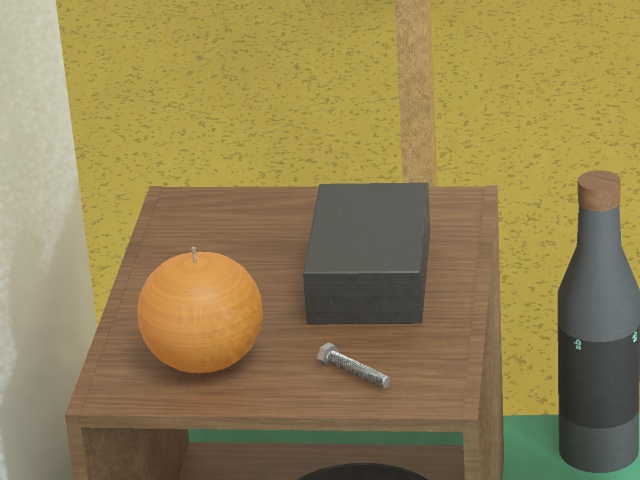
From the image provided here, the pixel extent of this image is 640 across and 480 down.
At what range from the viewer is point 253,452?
1.702 m

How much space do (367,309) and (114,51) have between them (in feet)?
9.332

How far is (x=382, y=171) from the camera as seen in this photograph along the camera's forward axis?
371.7 centimetres

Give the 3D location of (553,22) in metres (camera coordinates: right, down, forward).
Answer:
(0.439, -0.409, 4.203)

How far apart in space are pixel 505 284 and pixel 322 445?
169.3 cm

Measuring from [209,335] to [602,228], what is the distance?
1.181 ft

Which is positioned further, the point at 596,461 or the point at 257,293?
the point at 596,461

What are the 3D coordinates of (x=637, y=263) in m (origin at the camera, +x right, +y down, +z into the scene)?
(0.483, 0.036, 3.403)

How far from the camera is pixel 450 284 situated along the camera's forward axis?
1466 mm

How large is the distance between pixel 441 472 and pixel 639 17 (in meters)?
2.653

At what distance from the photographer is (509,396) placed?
3.105 meters

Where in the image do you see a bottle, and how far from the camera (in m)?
[599,337], 1.609 m

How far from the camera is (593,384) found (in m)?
1.629

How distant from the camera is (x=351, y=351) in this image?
140.1 cm

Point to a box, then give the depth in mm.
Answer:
(368, 254), 1428 mm

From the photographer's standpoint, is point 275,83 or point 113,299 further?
point 275,83

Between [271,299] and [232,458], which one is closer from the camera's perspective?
[271,299]

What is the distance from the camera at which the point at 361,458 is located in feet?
5.532

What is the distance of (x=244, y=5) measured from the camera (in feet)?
14.311
